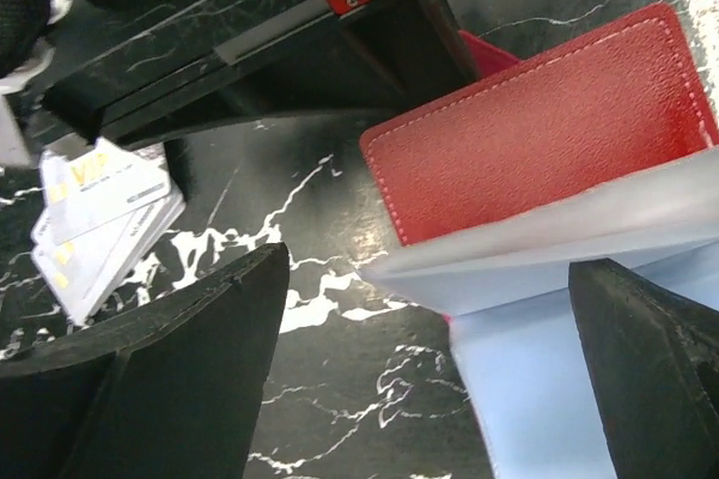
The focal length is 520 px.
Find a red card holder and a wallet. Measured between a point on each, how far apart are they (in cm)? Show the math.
Red card holder: pixel (593, 113), depth ≈ 15.4 cm
Wallet: pixel (558, 167), depth ≈ 15.8 cm
Gap across the image ≈ 1.8 cm
Depth gap = 15.8 − 15.4 = 0.4 cm
Total distance = √(gap across the image² + depth gap²) = √(1.8² + 0.4²) = 1.8 cm
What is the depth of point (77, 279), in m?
0.261
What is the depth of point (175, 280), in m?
0.248
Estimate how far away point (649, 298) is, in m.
0.101
